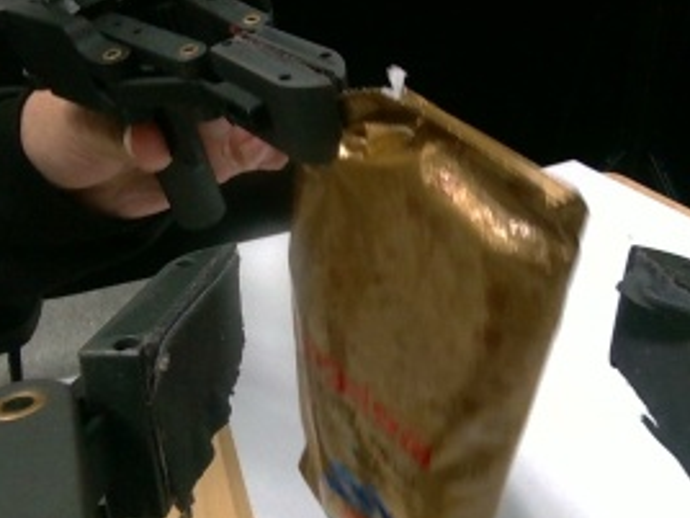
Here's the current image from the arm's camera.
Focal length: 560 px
The surface at (24,418) is how far from the camera (millimeters)? -> About 64 mm
The pouch at pixel (420,323) is how far from the camera (millimeters)? -> About 124 mm
The surface at (374,261) is how far from the camera (millimeters)? -> About 132 mm
The surface at (312,91) is how far from the camera (millimeters)? -> About 130 mm
The surface at (428,65) is how far from the camera (millimeters)? -> About 1228 mm
